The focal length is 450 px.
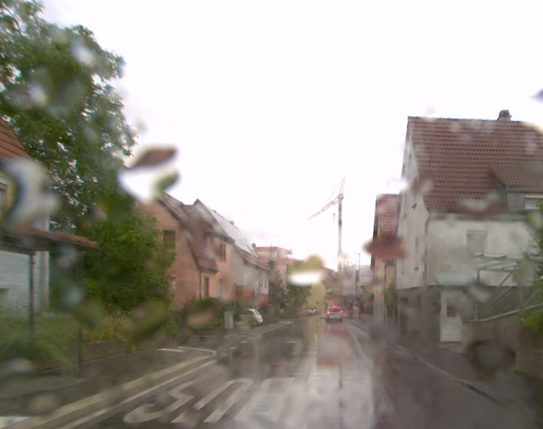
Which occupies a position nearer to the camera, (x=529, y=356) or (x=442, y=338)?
(x=529, y=356)

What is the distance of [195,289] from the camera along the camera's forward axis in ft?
95.7

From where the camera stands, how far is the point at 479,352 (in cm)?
1137

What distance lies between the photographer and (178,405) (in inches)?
275

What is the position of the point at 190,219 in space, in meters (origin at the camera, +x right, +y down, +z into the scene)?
(-5.57, 0.58, 34.73)

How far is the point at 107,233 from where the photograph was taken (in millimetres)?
16993

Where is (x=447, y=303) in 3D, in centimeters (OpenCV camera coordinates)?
(712, 341, 1692)

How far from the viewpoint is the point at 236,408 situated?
21.6ft

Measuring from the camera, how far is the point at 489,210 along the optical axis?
17.0 m

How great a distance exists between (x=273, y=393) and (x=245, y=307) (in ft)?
94.3

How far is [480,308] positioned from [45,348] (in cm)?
1349

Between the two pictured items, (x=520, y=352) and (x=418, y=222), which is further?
(x=418, y=222)

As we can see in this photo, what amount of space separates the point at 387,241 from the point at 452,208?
15.2 m

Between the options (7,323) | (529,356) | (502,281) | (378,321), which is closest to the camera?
(529,356)

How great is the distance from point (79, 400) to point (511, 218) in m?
16.3

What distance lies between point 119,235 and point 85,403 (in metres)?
10.9

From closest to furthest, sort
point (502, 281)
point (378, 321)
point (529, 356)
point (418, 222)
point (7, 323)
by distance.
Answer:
point (529, 356) < point (7, 323) < point (502, 281) < point (418, 222) < point (378, 321)

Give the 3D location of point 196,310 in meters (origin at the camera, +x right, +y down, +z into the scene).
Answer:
(-4.33, 5.67, 27.12)

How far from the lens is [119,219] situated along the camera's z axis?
19.6m

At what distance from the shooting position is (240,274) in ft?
143

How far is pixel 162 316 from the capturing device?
18.3 metres

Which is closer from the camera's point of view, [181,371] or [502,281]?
[181,371]

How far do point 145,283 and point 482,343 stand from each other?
11.7 metres
